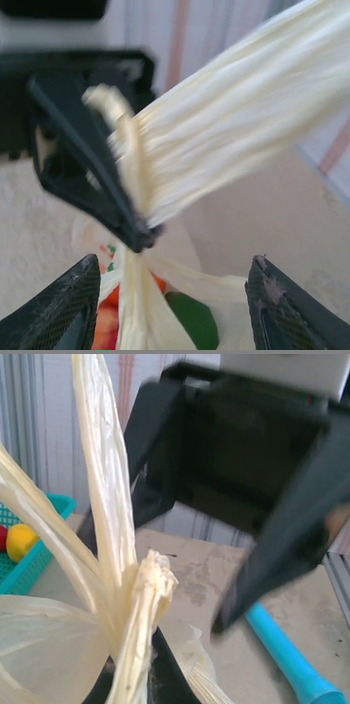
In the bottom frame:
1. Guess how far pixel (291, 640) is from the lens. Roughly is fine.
510 millimetres
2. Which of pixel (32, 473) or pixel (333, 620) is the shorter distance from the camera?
pixel (333, 620)
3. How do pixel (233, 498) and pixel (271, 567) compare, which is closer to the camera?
pixel (271, 567)
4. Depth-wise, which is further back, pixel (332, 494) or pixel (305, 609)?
pixel (305, 609)
